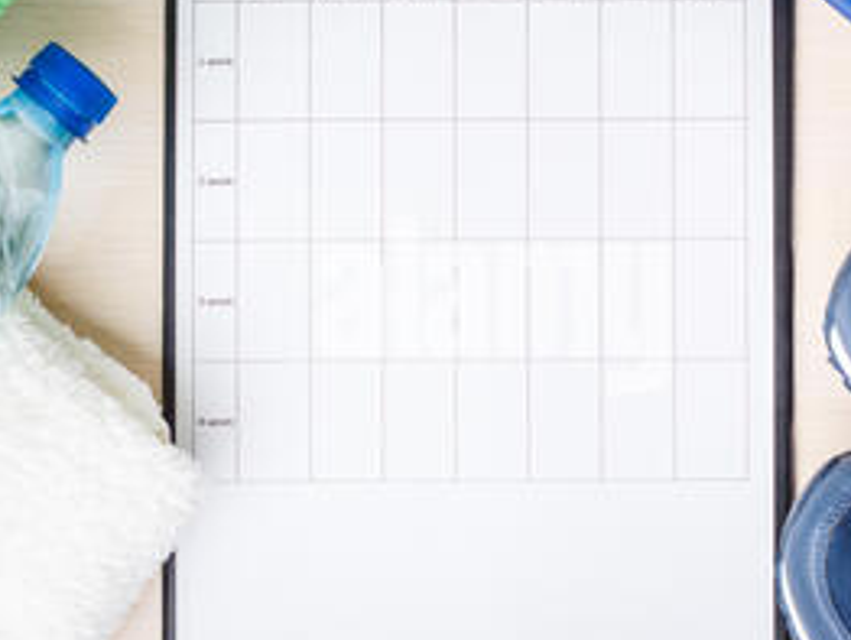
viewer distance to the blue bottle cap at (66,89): 55 centimeters
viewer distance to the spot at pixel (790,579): 60 centimeters
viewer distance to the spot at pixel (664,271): 61 centimeters
